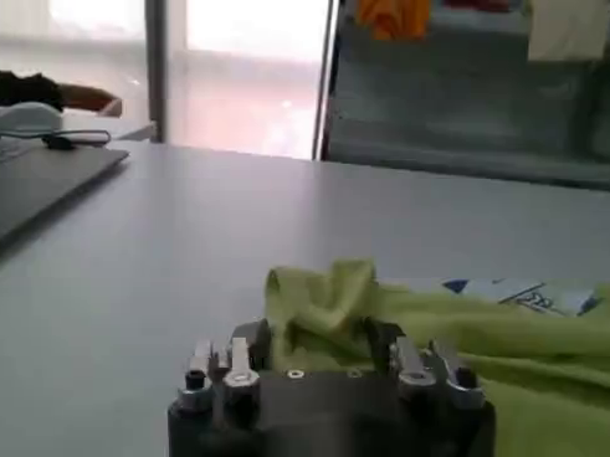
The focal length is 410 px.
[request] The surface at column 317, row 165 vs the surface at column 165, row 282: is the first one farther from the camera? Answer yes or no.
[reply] Yes
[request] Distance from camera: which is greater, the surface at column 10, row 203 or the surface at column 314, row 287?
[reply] The surface at column 10, row 203
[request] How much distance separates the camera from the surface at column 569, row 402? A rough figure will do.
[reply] 19 cm
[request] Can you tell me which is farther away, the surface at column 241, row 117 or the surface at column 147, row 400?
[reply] The surface at column 241, row 117
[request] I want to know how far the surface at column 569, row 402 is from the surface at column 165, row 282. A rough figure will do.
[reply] 23 cm
